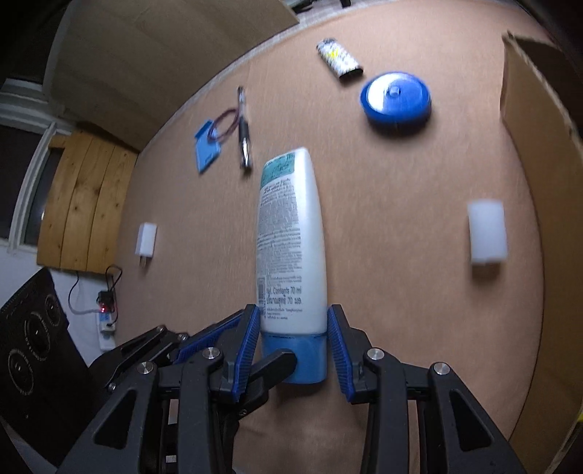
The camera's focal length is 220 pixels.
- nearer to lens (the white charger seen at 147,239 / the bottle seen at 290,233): the bottle
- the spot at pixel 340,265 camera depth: 13.0 centimeters
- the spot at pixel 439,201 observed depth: 10.1 centimeters
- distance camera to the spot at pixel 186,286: 22.2 centimeters
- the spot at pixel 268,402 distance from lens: 14.2 centimeters
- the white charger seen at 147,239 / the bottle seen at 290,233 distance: 26.8 centimeters
